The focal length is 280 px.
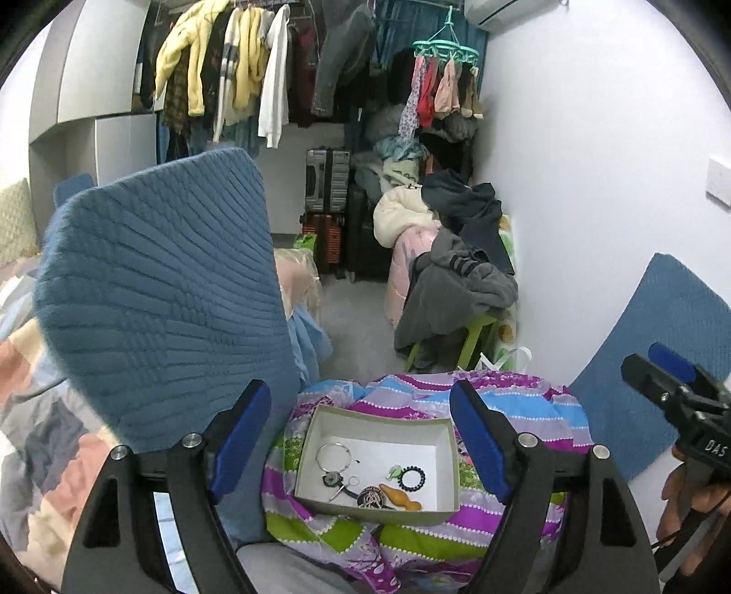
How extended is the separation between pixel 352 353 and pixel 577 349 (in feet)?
3.16

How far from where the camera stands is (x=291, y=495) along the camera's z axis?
31.7cm

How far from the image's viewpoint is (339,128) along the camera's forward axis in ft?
5.85

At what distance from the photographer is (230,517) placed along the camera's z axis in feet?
0.73

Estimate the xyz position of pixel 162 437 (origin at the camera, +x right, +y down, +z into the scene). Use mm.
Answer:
(-142, 95, 151)

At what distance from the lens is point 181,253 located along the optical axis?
0.20 m

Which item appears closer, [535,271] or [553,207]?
[553,207]

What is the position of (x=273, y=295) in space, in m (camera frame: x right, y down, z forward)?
(-0.131, -0.017, 0.414)

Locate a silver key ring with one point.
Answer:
[335,455]

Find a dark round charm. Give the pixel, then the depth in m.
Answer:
(371, 497), 0.398 m

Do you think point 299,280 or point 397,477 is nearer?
point 397,477

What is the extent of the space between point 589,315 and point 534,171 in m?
0.64

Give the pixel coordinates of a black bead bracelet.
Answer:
(412, 479)

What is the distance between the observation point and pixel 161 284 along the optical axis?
0.17 meters

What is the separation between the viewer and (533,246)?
0.94 metres

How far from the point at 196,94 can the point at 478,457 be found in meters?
1.51

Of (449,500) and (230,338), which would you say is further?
(449,500)

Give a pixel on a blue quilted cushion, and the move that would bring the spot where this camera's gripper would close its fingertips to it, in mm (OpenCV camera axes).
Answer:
(160, 293), offset (-146, -45, 39)

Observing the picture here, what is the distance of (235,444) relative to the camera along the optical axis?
75 mm

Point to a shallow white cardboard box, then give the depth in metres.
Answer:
[379,422], 0.461 metres

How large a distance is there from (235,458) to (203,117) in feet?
4.37

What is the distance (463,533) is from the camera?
1.136ft

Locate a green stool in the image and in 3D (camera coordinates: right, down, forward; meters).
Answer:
[473, 342], at (0.407, 0.130, 0.950)
